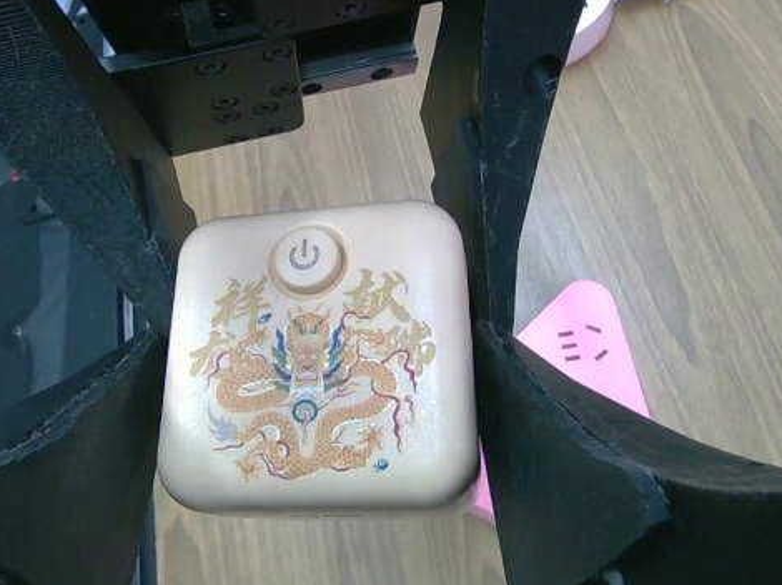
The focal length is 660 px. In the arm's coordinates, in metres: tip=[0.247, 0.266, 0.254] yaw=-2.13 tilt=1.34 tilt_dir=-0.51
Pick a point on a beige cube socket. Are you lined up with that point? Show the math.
Beige cube socket: pixel (321, 398)
Where the gripper would land if lowered vertically: (322, 341)
Gap right in the image ≈ 0.007 m
Gap up in the image ≈ -0.020 m
Image right, in the arm's axes = (cos(yaw), sin(yaw)) = (cos(-2.13), sin(-2.13)) = (-0.531, -0.848)
Image up, in the arm's axes = (-sin(yaw), cos(yaw)) = (0.848, -0.531)
Move = gap right × image right + gap up × image up = 0.007 × (-0.531, -0.848) + (-0.020) × (0.848, -0.531) = (-0.021, 0.005) m
Goal = tip + move = (0.247, 0.266) + (-0.021, 0.005) = (0.226, 0.271) m
Length of the move = √((-0.021)² + 0.005²) = 0.022 m
Lined up (within 0.02 m)? 0.022 ≥ 0.02, so no
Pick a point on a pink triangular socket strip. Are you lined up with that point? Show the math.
Pink triangular socket strip: pixel (578, 331)
Where the gripper would land if lowered vertically: (322, 341)
Gap right in the image ≈ 0.077 m
Gap up in the image ≈ 0.062 m
Image right, in the arm's axes = (cos(yaw), sin(yaw)) = (cos(-2.13), sin(-2.13)) = (-0.531, -0.848)
Image up, in the arm's axes = (-sin(yaw), cos(yaw)) = (0.848, -0.531)
Move = gap right × image right + gap up × image up = 0.077 × (-0.531, -0.848) + 0.062 × (0.848, -0.531) = (0.012, -0.098) m
Goal = tip + move = (0.247, 0.266) + (0.012, -0.098) = (0.259, 0.168) m
Length of the move = √(0.012² + (-0.098)²) = 0.099 m
Lined up (within 0.02 m)? 0.099 ≥ 0.02, so no
